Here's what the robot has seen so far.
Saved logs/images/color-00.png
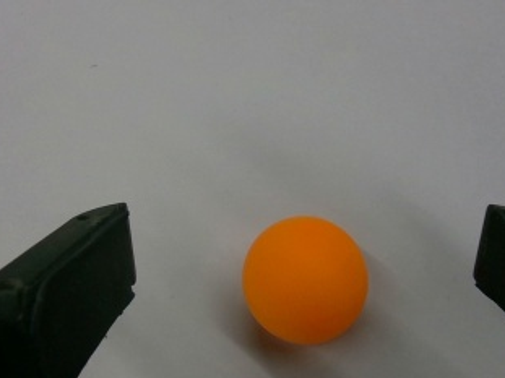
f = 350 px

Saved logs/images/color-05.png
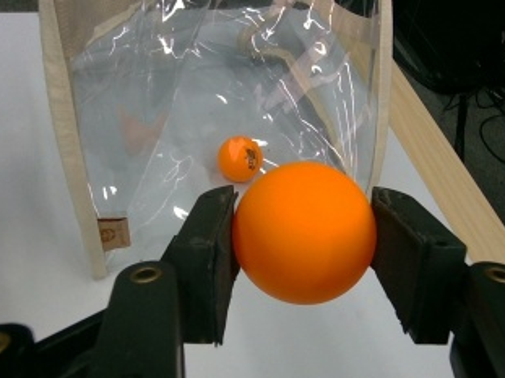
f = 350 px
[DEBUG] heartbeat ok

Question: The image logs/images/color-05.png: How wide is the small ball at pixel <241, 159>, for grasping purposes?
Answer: 4 cm.

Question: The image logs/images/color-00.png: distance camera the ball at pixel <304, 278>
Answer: 10 cm.

